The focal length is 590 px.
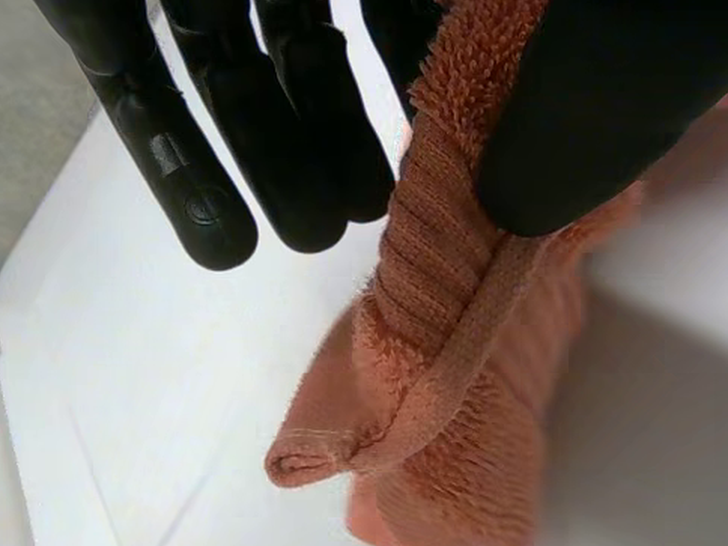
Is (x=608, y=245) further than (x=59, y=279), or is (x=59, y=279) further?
(x=59, y=279)

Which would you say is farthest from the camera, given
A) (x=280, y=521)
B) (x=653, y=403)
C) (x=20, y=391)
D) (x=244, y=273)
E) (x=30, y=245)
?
(x=30, y=245)

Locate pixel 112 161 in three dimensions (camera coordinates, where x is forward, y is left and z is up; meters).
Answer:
(0.611, 0.260, 0.115)

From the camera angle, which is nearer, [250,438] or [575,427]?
[575,427]

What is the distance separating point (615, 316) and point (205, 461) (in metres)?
0.232

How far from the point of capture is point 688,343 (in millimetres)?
178

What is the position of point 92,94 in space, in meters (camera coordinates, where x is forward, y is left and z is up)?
(0.710, 0.327, 0.216)

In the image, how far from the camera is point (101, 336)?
466 mm

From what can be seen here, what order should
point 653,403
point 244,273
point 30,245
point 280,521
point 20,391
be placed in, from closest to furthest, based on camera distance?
point 653,403 < point 280,521 < point 244,273 < point 20,391 < point 30,245

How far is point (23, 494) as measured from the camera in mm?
456

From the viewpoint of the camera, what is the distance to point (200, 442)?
0.335m

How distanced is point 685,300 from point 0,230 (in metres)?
0.761

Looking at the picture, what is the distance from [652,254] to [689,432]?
0.189 feet

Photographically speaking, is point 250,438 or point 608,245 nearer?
point 608,245

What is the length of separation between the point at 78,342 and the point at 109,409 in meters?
0.102

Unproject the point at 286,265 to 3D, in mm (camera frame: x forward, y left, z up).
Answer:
(345, 45, 4)

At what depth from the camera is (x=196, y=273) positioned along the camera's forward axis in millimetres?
408

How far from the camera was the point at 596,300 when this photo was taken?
201 mm

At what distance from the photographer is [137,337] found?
427 millimetres

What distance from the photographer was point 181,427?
0.351 m

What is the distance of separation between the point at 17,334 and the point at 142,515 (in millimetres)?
344

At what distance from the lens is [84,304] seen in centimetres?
51.2

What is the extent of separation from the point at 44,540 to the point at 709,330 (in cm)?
43.0
